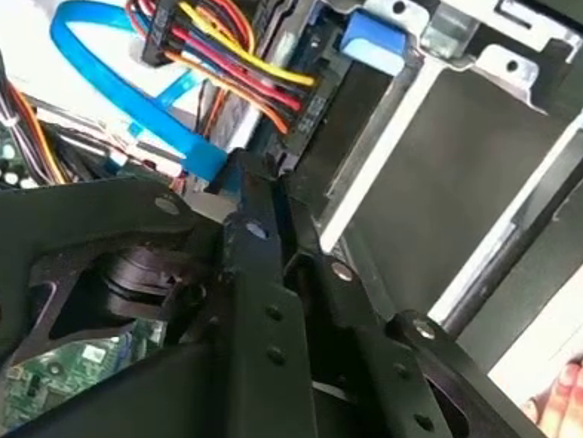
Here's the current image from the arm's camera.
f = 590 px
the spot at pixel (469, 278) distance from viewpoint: 7.3 inches
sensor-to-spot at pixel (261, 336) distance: 3.3 inches
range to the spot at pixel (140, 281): 4.2 inches
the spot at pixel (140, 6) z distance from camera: 6.7 inches
